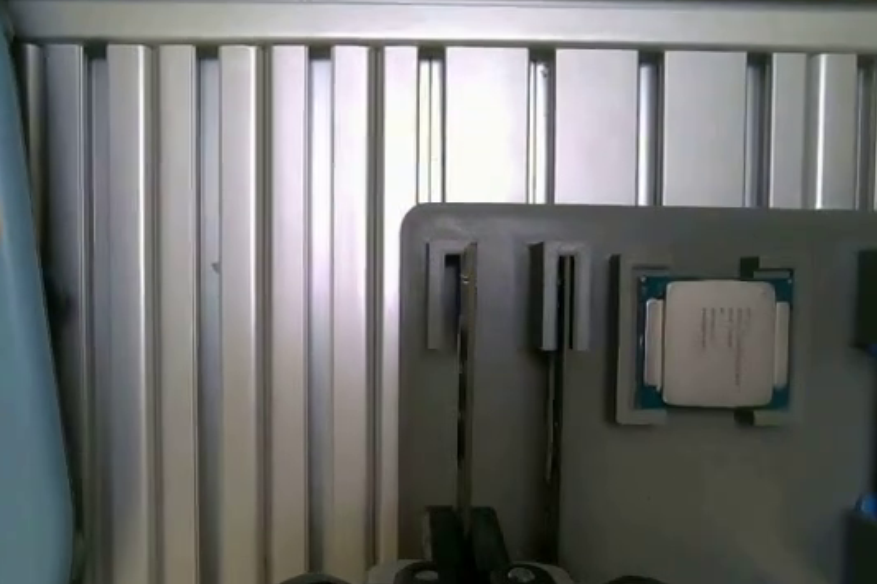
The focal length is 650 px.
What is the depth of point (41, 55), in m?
0.23
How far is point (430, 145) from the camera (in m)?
0.23
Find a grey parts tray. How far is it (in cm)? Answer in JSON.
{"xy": [724, 505], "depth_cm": 22.9}
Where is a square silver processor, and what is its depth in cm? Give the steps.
Position in the image: (713, 328)
Endpoints: (647, 343), (785, 343)
Span in pixels = 785 - 647 = 138 px
Physical span: about 4.7 cm
Depth = focal length * physical span / span in pixels = 650 * 4.7 / 138 = 22.1 cm
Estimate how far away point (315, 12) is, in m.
0.23
